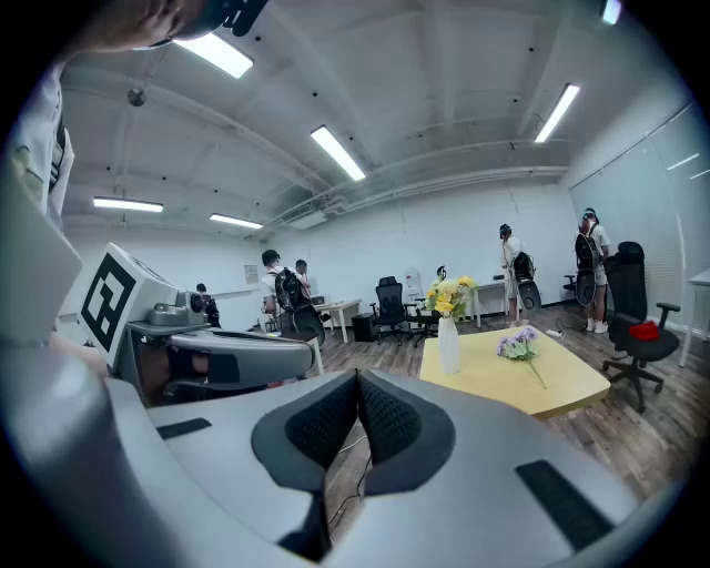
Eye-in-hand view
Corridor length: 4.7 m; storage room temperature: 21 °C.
Can you measure the point at (x=321, y=286) to the point at (x=509, y=215) (feet)?
17
which is nearer, the point at (x=334, y=337) or the vase @ (x=448, y=344)
vase @ (x=448, y=344)
how far is the vase @ (x=448, y=344) from the point at (x=334, y=337) in real life
Measure in feet.
12
How far is the point at (x=232, y=148) from where the picture was taken (feet)?
7
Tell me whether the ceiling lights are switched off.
No, the ceiling lights are on.
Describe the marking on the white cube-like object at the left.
It has a black square marker with a blocky white pattern inside.
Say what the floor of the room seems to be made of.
Wood or wood-look planks
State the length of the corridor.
The corridor is 4.7 m long.
